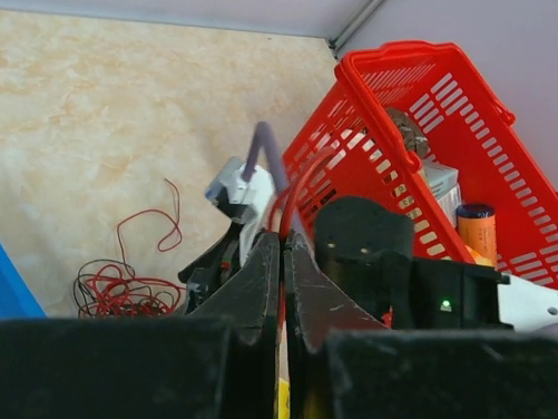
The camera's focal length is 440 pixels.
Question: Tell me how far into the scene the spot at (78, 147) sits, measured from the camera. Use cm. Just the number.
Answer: 53.1

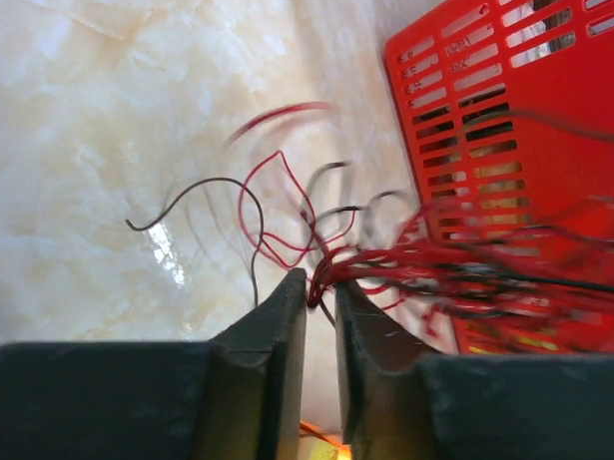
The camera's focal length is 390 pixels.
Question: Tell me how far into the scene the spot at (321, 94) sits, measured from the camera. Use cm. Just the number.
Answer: 32.0

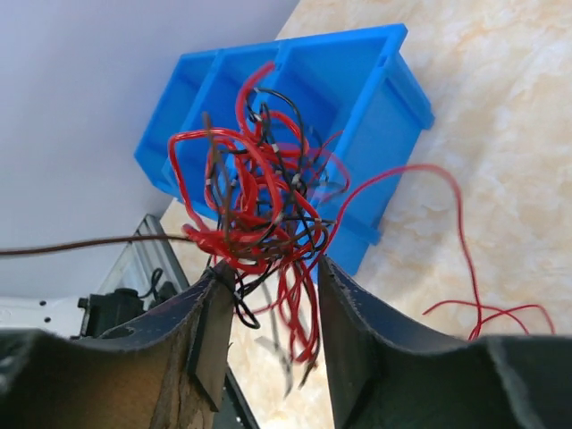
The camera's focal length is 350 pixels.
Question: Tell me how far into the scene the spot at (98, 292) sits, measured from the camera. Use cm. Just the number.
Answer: 78.9

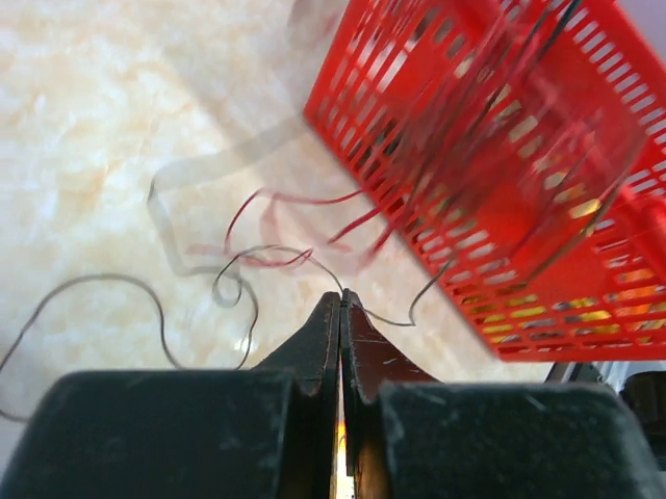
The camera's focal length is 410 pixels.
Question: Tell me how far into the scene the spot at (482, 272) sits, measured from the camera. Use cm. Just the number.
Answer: 41.7

